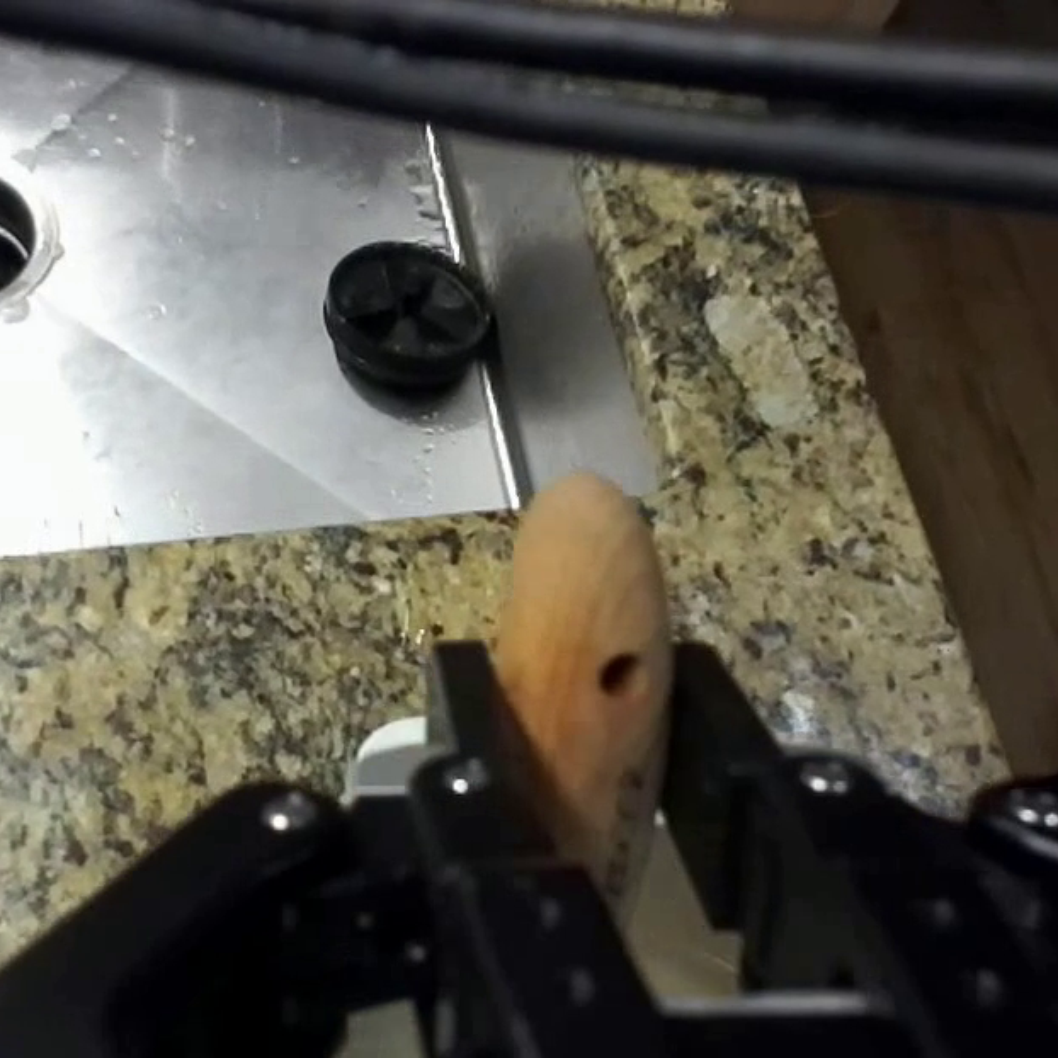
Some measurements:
To grasp the drain stopper, what opening width is needed in centimeters? Round it. Use a full sentence. The span of the drain stopper from edge to edge is 9 centimetres.
What's the camera's distance to the drain stopper in centimeters? Round it. Use a full sentence. The estimated depth of the drain stopper from the camera is 63 centimetres.
